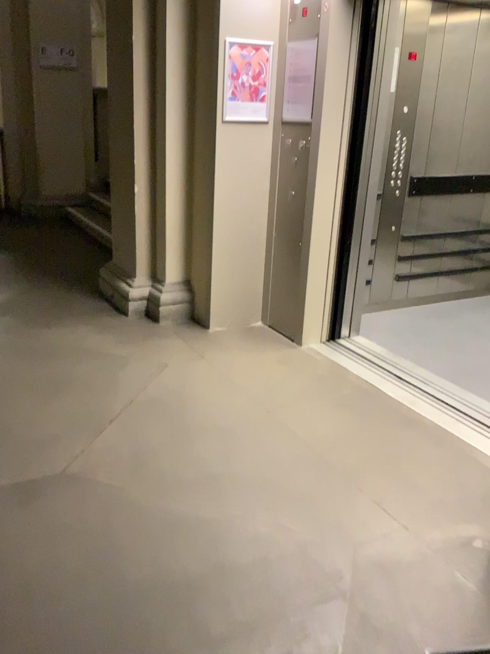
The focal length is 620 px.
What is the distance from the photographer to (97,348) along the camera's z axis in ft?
12.3

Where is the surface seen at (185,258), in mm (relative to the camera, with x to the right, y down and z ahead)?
(-403, -462, 4170)

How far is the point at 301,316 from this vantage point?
13.0ft

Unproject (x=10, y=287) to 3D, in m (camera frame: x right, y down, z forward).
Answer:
(-1.78, -0.30, 4.70)

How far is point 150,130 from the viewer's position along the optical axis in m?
4.03

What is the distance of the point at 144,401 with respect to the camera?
3.15 m

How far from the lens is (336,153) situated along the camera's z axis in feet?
11.8

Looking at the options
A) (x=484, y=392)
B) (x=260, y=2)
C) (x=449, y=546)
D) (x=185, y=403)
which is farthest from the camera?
(x=260, y=2)

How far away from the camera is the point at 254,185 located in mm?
3948

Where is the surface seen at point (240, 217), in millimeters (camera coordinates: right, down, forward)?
(-30, -709, 4019)

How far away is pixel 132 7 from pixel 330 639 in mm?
3712

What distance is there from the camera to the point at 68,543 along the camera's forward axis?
2.10m

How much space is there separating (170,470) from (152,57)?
268cm

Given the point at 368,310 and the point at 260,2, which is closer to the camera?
the point at 260,2

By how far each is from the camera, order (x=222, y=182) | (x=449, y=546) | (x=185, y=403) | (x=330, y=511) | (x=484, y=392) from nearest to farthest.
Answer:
1. (x=449, y=546)
2. (x=330, y=511)
3. (x=185, y=403)
4. (x=484, y=392)
5. (x=222, y=182)

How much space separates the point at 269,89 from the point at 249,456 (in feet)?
7.37

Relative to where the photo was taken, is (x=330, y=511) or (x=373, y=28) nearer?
(x=330, y=511)

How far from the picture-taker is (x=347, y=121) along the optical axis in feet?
11.7

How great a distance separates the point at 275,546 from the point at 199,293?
2.27m

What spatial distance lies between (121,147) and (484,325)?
287cm

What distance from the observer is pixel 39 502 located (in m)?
2.30

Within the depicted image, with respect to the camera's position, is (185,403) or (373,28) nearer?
(185,403)

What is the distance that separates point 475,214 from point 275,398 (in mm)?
2585
